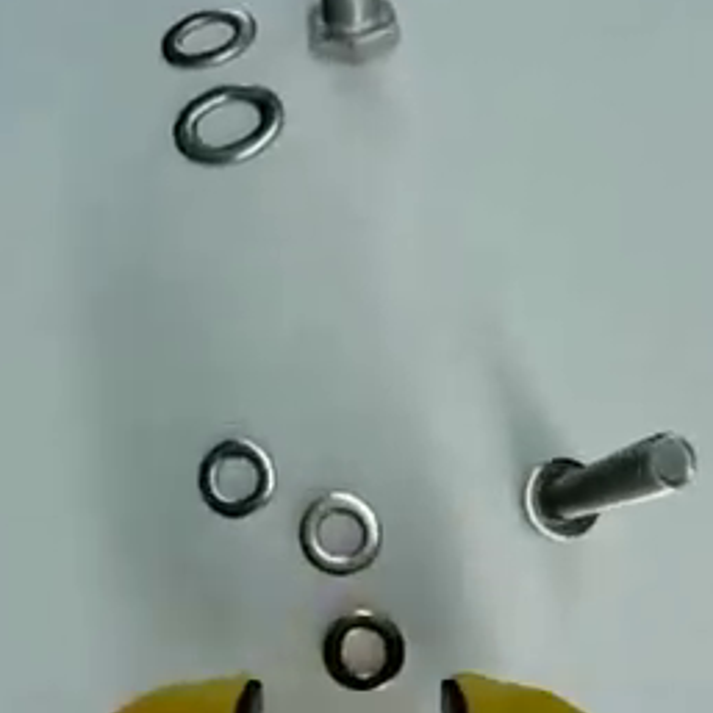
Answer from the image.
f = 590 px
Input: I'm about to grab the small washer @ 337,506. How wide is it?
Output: About 1.9 cm
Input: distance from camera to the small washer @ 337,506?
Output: About 14.3 cm
